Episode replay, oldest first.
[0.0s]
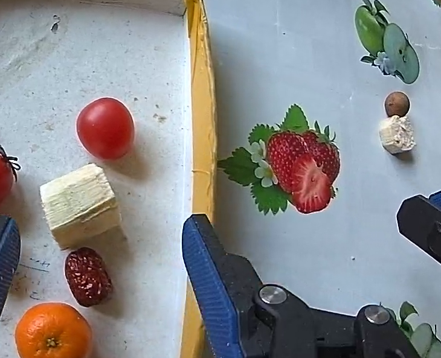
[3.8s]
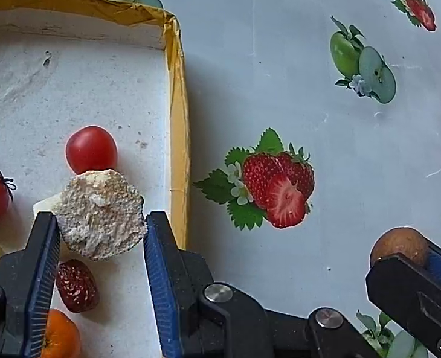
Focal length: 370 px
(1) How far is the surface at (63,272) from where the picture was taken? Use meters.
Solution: 0.179
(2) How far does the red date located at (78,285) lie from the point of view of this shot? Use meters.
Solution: 0.178
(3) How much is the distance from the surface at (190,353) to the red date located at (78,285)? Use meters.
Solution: 0.124
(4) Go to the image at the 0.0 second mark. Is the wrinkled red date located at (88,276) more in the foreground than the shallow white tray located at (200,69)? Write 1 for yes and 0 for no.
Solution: 1
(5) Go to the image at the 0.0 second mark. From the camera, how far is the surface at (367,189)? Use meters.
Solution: 0.264
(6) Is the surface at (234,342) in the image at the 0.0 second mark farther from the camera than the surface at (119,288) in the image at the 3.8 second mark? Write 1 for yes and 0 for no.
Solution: 0
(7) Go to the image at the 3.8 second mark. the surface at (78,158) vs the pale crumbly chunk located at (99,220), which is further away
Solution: surface at (78,158)
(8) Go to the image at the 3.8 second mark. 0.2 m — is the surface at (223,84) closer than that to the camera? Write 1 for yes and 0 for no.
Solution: 0
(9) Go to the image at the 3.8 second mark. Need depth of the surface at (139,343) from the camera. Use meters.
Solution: 0.195
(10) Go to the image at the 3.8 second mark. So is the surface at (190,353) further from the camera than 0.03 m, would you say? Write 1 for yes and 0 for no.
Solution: 1
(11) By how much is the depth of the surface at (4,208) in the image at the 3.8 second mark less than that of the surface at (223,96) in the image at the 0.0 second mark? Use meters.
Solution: 0.060
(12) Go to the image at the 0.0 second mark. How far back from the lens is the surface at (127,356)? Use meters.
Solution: 0.174
